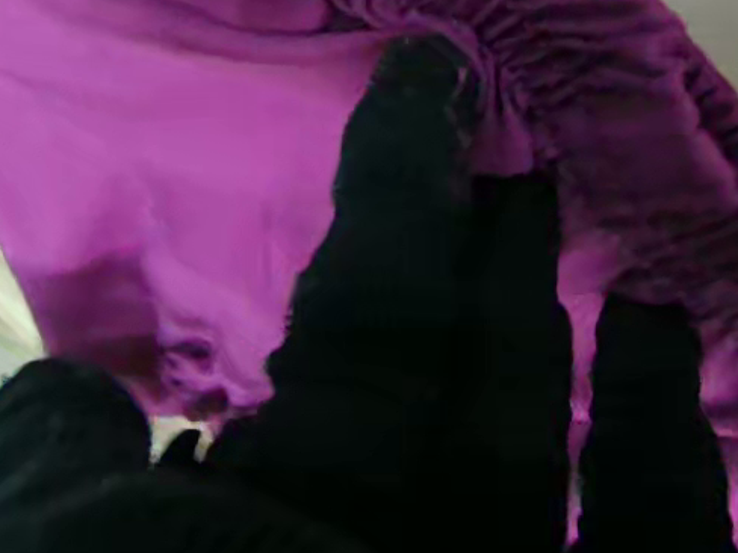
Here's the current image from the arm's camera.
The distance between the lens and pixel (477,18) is 5 inches.
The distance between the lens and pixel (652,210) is 5 inches.
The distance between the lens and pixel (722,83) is 4 inches.
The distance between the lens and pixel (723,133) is 4 inches.
